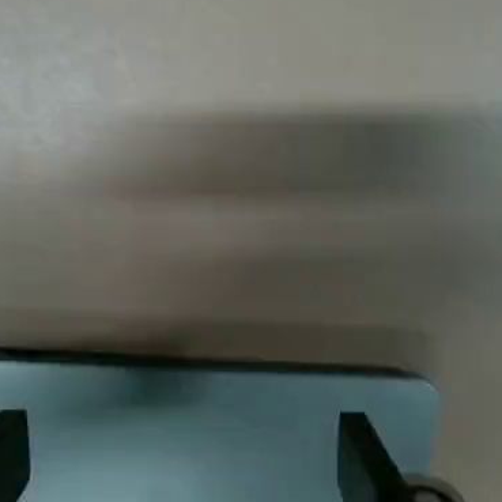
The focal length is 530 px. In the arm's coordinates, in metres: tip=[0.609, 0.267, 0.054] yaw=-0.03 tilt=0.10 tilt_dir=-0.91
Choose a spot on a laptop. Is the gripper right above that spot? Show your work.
Laptop: at (165, 453)
Going straight down, the gripper lands at: (187, 355)
Error right in the image: about -0.009 m
Error up in the image: about -0.037 m
Image right, in the arm's axes = (cos(yaw), sin(yaw)) = (cos(-0.03), sin(-0.03)) = (1.000, -0.030)
Image up, in the arm's axes = (-sin(yaw), cos(yaw)) = (0.030, 1.000)
Move = error right * image right + error up * image up = -0.009 * (1.000, -0.030) + (-0.037) * (0.030, 1.000) = (-0.010, -0.037) m
Goal = tip + move = (0.609, 0.267) + (-0.010, -0.037) = (0.599, 0.230) m
Distance to move = sqrt((-0.010)^2 + (-0.037)^2) = 0.038 m
Lined up (within 0.02 m)? 0.038 >= 0.02, so no
